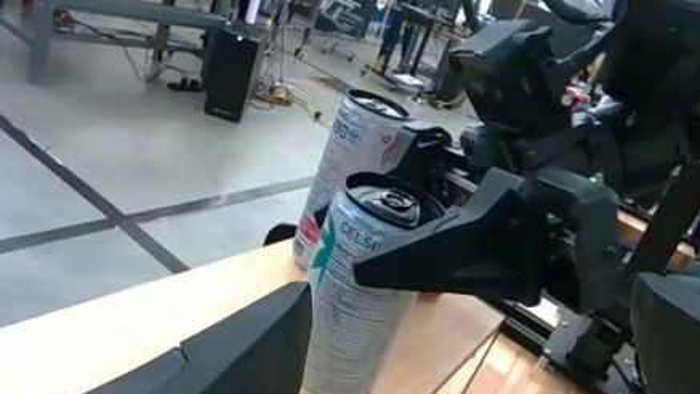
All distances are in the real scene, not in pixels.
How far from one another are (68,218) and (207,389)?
2287 mm

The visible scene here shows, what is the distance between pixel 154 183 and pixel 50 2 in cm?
129.6

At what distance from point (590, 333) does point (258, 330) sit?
0.700 meters

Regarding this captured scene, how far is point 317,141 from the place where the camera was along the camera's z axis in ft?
12.282

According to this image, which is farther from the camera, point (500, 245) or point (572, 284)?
point (500, 245)

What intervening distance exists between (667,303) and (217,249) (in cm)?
222.7

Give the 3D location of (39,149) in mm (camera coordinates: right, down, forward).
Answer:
(-1367, -207, 2483)

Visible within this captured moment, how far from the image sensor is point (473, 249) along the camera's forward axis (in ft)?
0.714

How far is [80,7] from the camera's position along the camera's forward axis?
3133 millimetres

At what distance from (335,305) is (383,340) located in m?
0.035

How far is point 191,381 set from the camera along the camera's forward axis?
6.7 centimetres

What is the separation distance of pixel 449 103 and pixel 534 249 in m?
5.482

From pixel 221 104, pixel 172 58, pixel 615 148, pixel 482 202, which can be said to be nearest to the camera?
pixel 482 202

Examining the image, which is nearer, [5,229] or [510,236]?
[510,236]

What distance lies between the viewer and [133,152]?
2.741m

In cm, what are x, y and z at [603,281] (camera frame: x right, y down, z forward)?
(10.0, 3.3, 19.4)

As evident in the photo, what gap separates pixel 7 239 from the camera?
1.894 m

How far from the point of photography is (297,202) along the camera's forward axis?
2.830 metres

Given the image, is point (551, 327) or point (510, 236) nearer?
point (510, 236)

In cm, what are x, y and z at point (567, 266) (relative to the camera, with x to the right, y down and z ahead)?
(8.8, 2.8, 19.9)

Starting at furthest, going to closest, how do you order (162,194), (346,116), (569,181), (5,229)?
(162,194) > (5,229) > (346,116) > (569,181)

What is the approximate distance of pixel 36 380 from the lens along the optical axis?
287 mm

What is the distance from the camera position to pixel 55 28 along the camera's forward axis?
3181 mm
